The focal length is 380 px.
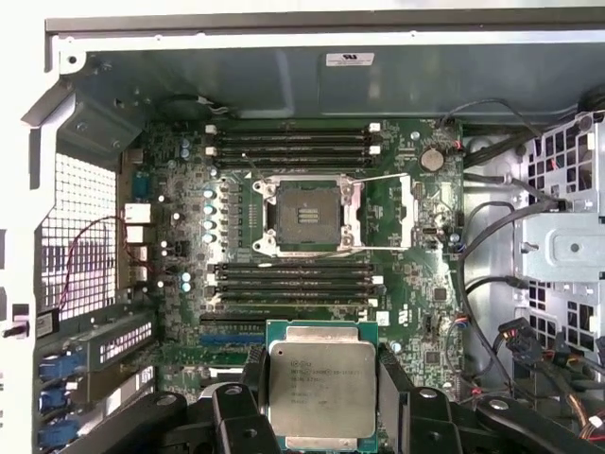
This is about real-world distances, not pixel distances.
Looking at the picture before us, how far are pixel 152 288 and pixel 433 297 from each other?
0.857ft

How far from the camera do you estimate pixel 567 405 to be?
10.30 inches

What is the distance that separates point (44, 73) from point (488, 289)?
15.03 inches

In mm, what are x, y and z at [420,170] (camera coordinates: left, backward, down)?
(-111, -347, -59)

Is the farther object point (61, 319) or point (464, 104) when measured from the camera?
point (464, 104)

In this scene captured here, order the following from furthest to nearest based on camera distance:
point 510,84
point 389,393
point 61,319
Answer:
point 510,84, point 61,319, point 389,393

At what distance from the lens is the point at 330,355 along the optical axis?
14.8 centimetres

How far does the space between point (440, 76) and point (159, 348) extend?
31.8 cm

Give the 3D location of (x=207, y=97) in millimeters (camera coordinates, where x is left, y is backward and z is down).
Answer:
(77, -309, -113)

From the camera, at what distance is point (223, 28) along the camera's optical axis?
203mm

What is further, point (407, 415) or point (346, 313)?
point (346, 313)

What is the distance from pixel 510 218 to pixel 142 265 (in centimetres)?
31.0

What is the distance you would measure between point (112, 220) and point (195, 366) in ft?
0.491

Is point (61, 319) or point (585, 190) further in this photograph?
point (585, 190)

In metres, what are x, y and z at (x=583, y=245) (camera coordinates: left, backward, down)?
(-0.198, -0.260, 0.008)

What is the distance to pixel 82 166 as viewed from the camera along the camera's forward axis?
27.1cm

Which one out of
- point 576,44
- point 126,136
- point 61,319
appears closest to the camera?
point 576,44

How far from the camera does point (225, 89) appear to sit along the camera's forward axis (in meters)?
0.288

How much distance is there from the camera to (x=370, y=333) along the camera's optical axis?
157 mm

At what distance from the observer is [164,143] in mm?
356

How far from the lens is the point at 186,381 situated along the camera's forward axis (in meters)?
0.350

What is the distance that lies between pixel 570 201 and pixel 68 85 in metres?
0.360

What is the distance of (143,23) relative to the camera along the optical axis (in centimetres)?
20.2
